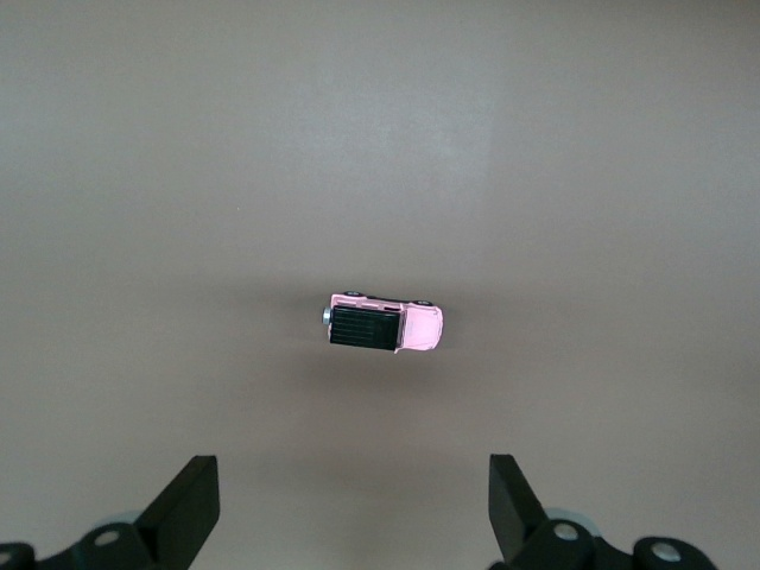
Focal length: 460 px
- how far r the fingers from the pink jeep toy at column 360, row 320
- roughly 32.1cm
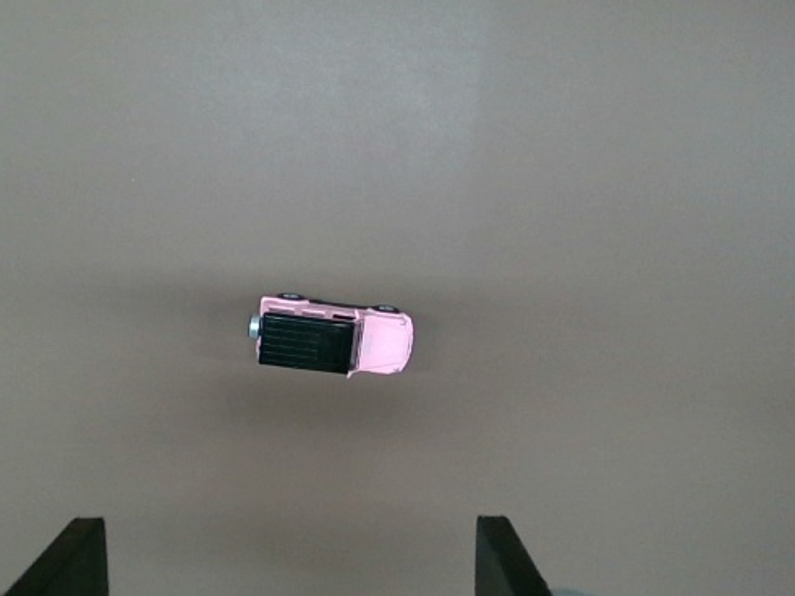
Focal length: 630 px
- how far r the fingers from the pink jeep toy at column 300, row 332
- roughly 32.0cm
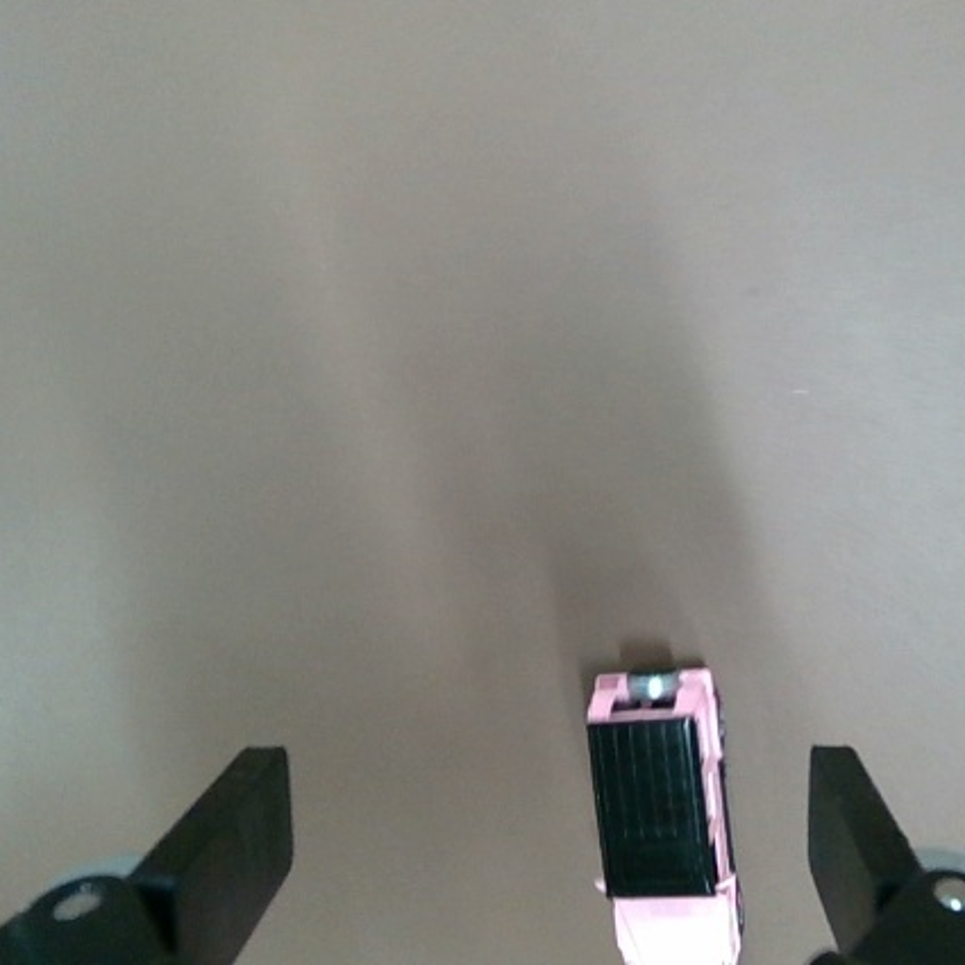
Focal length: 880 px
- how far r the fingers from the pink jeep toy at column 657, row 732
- roughly 16.6cm
